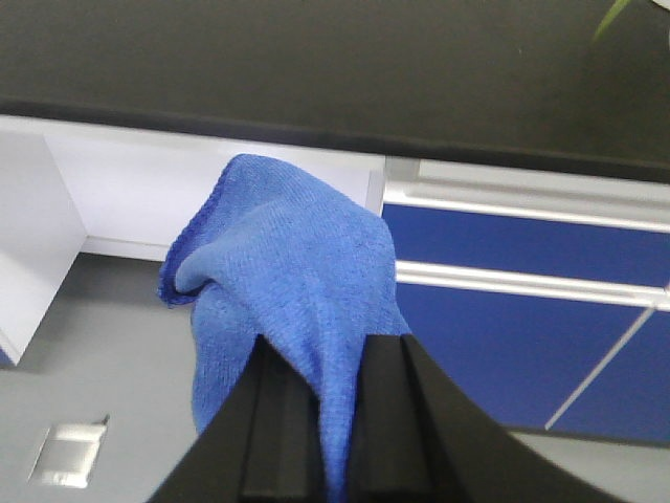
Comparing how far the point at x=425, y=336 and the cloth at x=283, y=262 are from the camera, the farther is the point at x=425, y=336.
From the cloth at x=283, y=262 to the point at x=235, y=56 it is 562 mm.
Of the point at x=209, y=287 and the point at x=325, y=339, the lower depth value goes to the point at x=325, y=339.
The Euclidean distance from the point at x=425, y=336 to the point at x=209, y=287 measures 744 mm.
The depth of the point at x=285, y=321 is 109 mm.
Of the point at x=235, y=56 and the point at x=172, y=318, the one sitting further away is the point at x=172, y=318.
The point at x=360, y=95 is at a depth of 591 mm.
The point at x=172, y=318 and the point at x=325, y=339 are 1273 mm apart.
